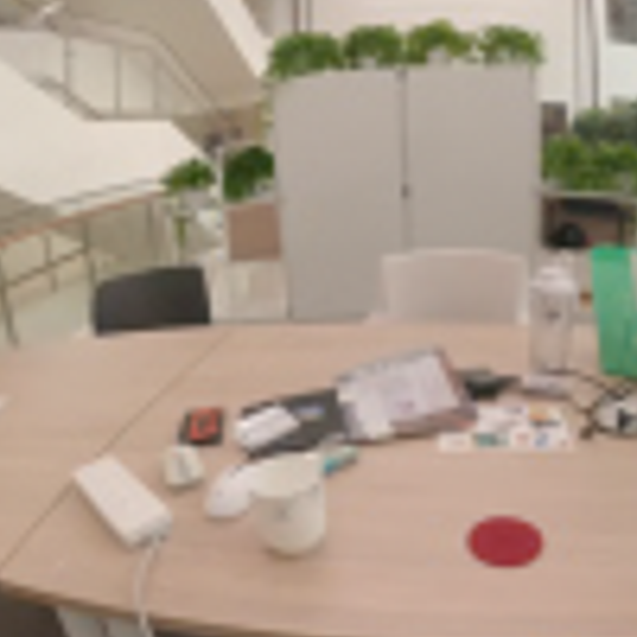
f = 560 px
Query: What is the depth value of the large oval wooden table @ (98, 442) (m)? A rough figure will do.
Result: 0.99 m
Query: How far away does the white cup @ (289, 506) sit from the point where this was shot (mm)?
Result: 592 mm
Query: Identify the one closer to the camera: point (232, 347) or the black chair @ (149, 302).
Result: point (232, 347)
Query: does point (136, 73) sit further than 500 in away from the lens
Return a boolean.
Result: false
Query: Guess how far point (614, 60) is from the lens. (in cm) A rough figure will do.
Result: 575 cm
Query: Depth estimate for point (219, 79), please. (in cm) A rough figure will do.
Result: 660 cm
